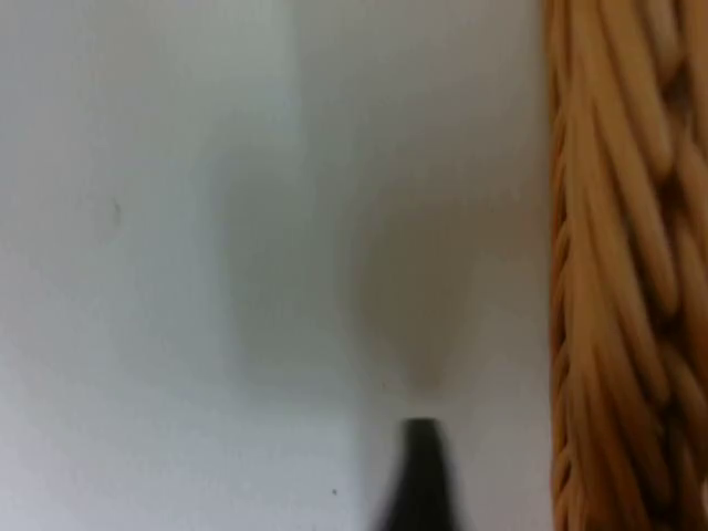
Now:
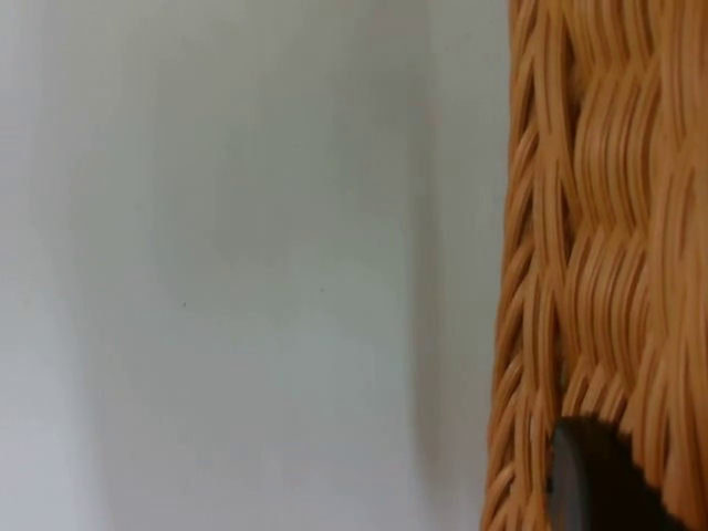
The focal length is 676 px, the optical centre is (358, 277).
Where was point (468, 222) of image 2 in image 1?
out of view
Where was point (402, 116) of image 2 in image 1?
out of view
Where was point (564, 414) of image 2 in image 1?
moved
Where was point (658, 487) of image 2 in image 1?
on the gripper
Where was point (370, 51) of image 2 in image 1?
out of view
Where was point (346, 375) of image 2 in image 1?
out of view
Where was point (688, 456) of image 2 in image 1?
on the gripper
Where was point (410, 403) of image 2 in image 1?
out of view
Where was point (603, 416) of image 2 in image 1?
moved
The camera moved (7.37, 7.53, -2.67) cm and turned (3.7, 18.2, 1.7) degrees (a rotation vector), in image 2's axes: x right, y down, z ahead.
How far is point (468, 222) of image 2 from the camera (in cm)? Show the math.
Match in image 1: out of view, so can't triangulate
Depth by eye ≈ 25.9 cm
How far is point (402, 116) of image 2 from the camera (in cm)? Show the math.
Match in image 1: out of view, so can't triangulate
Depth by eye ≈ 23.9 cm
